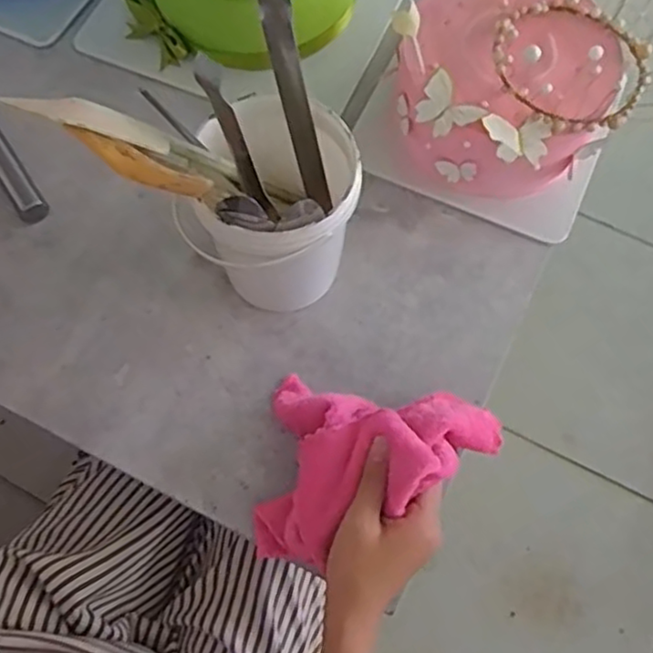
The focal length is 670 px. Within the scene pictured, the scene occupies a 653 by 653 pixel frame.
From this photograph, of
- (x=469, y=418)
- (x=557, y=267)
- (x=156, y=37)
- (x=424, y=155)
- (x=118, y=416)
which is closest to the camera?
(x=469, y=418)

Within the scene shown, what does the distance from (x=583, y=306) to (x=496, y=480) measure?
0.322m

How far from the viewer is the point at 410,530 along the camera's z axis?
1.413 feet

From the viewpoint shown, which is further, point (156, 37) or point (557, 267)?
point (557, 267)

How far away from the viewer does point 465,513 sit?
3.098 feet

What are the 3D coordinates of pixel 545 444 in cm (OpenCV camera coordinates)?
(31.2, 16.8, 95.7)

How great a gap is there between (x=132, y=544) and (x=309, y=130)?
1.178 feet

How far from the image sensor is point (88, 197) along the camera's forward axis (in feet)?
1.938

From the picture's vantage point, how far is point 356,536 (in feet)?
1.412

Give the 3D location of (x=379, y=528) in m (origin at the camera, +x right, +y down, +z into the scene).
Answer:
(0.034, 0.130, 0.432)

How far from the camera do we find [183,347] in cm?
54.2

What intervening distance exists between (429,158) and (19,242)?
0.355 metres

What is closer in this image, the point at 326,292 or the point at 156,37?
the point at 326,292

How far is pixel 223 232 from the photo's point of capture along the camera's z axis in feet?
1.389

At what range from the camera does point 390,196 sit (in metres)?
0.588

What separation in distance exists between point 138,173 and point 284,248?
0.111 m

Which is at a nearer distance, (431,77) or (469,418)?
(469,418)

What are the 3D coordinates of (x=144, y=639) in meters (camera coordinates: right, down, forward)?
(-0.147, 0.253, 0.545)

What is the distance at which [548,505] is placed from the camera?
3.046 ft

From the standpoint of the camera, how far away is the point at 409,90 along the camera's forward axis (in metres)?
0.540

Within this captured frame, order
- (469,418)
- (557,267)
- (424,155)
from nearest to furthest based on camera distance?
(469,418) < (424,155) < (557,267)

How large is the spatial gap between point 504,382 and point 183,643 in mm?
639

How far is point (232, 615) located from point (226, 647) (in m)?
0.023
